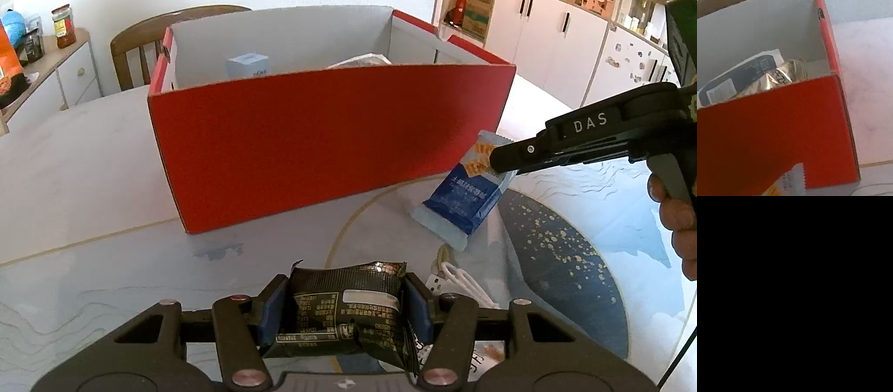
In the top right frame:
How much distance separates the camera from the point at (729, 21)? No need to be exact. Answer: 34 centimetres.
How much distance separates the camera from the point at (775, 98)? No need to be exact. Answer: 15 centimetres.
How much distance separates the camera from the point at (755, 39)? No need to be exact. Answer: 35 centimetres.
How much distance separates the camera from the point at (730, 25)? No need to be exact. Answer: 34 centimetres.
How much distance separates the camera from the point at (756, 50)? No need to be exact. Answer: 36 centimetres.
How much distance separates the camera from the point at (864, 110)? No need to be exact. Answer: 28 centimetres.
